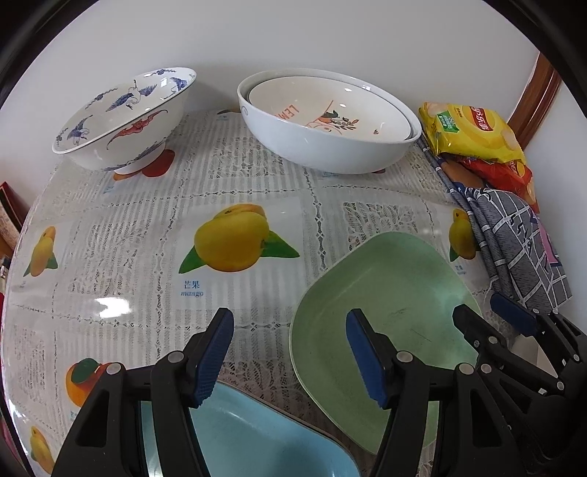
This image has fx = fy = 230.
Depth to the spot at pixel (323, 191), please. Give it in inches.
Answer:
7.9 in.
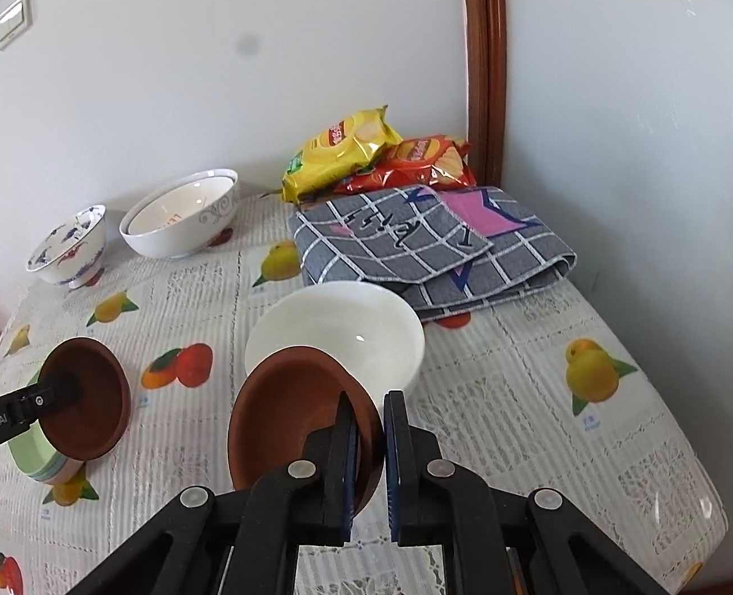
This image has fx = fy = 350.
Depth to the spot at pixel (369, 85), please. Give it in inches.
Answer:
20.3 in.
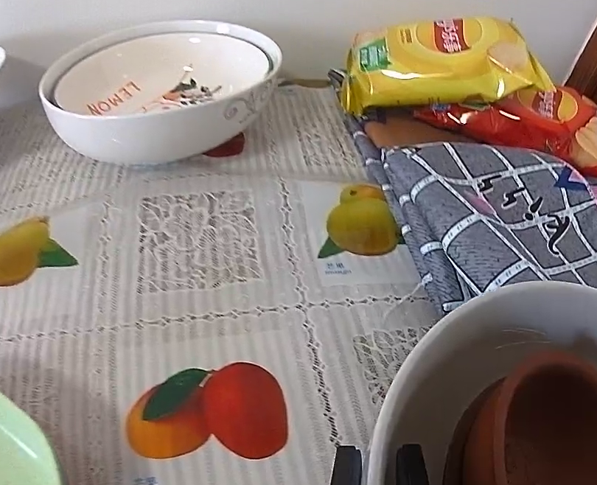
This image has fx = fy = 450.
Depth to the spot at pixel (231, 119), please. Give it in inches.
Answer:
12.2 in.
